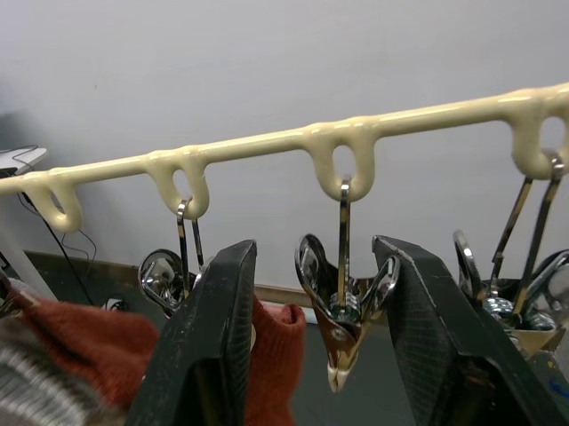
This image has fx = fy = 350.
Of the spot at column 89, row 312 and the empty clip located at column 341, row 306, is the latter farther from the camera?
No
Does the camera see the spot at column 376, row 47 from a shorter distance than the spot at column 164, row 174?
No
the depth at the spot at column 20, row 352 (centimeters)? Roughly is fine.
12
How far do you reckon the empty clip located at column 341, row 306 is from the spot at column 62, row 197 (centimeters)? Roughly is fine.
10
i need the depth for the spot at column 107, row 400
Answer in centimeters. Roughly is fine.
12
How far off is the spot at column 23, row 379 from the spot at column 20, row 352 (centimeters)? Roughly is fine.
1
Estimate the camera's range to the spot at column 23, row 379. Answer in centimeters. Roughly is fine.
12
